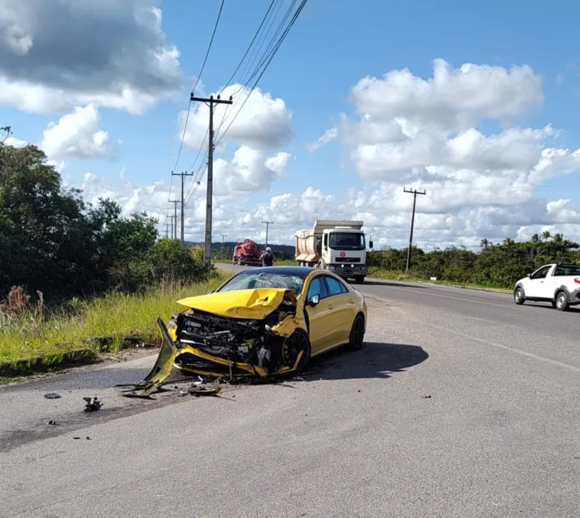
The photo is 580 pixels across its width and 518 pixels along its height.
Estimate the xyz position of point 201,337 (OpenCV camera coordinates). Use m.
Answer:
(-1.15, 1.02, 8.08)

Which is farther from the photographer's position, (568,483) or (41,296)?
(41,296)

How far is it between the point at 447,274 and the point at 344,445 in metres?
48.2

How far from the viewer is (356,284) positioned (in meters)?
35.1

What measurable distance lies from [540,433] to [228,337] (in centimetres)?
384

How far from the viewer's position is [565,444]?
5.56 m

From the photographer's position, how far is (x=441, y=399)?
716 cm

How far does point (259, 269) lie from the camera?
10523mm

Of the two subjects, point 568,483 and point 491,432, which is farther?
point 491,432

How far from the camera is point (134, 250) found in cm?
3006

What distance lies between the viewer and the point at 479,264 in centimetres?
4691

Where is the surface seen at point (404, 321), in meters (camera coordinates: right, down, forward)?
(2.82, 1.55, 15.28)

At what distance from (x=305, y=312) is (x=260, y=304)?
0.97 m

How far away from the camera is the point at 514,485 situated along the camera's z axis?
4.52 metres

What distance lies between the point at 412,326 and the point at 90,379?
318 inches

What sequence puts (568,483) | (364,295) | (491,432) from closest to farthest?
(568,483), (491,432), (364,295)

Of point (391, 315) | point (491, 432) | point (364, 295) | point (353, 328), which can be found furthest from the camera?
point (364, 295)

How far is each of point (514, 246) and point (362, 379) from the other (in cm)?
3865

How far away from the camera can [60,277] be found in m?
28.6

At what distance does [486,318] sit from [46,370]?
1180 centimetres

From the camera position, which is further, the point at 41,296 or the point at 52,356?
the point at 41,296

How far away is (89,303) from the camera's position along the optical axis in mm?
16500

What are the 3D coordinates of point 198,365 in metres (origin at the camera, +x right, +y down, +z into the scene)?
(-1.21, 1.40, 8.15)
